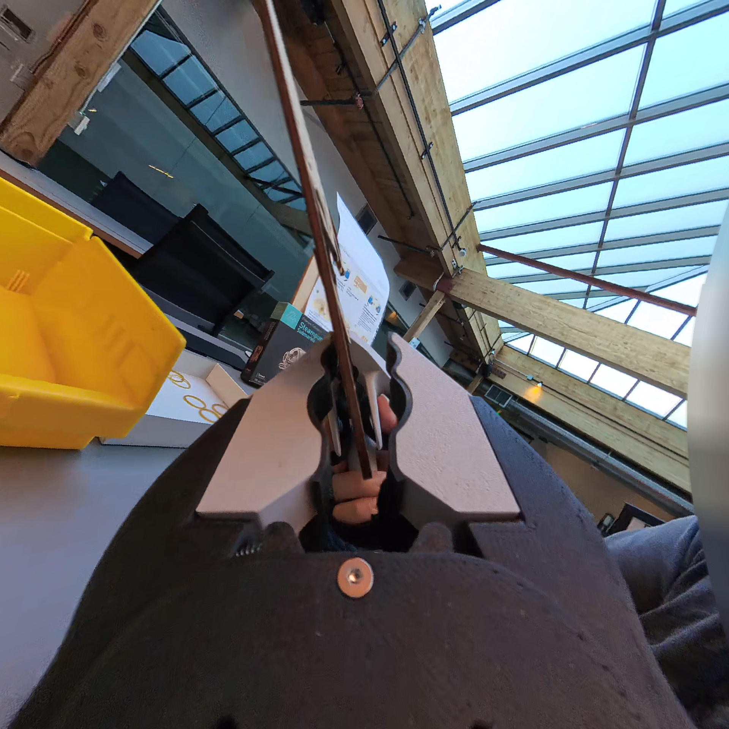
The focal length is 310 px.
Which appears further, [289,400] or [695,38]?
[695,38]

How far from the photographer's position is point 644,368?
391.5 cm

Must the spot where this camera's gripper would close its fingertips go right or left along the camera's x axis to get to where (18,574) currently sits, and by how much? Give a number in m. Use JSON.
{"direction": "left", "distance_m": 0.153}

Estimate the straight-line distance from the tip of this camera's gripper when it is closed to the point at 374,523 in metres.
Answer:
0.13

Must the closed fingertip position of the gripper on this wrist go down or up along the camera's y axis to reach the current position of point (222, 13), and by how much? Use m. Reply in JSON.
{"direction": "up", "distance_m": 3.367}

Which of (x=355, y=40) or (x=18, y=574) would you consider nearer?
(x=18, y=574)

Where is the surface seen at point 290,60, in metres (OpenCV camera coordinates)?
(-0.835, -3.436, 3.458)

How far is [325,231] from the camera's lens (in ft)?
0.30

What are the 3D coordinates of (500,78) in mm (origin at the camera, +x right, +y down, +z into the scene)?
(1573, -3292, 3524)

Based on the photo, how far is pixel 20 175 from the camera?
118.1cm

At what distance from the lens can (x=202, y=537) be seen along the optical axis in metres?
0.06

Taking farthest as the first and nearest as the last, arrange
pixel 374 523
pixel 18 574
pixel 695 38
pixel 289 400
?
pixel 695 38 > pixel 374 523 > pixel 18 574 > pixel 289 400

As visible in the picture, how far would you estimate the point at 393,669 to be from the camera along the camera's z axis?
0.04 meters

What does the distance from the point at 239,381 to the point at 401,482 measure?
55.7cm

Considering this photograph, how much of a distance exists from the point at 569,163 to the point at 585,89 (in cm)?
92.1

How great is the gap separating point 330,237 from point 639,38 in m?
4.93

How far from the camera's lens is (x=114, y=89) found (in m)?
2.79

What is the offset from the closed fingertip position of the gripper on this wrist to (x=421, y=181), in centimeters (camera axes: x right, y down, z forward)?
(73.9, -234.9, 380.0)

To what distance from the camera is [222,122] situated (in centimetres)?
345.5

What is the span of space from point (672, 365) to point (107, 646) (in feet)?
17.68

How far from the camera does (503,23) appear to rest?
306.6cm

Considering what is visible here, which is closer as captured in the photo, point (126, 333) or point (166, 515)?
point (166, 515)

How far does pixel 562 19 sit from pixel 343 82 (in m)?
2.26

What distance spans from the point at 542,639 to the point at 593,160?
580.8 centimetres

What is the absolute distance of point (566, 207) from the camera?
487.0 cm

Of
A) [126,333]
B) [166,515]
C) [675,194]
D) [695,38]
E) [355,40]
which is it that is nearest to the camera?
[166,515]

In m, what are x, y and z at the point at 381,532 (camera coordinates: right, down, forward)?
(0.011, 0.113, 0.206)
